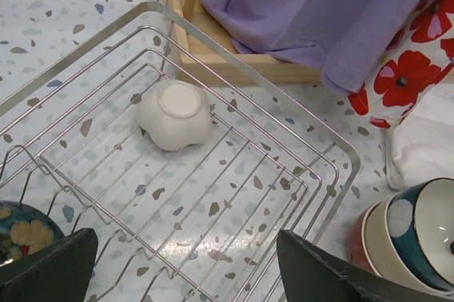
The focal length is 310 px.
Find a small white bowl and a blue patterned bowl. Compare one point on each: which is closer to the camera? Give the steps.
Small white bowl: at (174, 113), depth ≈ 36.3 cm
Blue patterned bowl: at (420, 212), depth ≈ 30.1 cm
Compare the depths: 30.1 < 36.3
Answer: blue patterned bowl
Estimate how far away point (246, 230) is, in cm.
40.0
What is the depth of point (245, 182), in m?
0.418
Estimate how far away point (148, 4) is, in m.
0.357
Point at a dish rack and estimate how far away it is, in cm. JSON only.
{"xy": [186, 221], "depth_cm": 38.9}
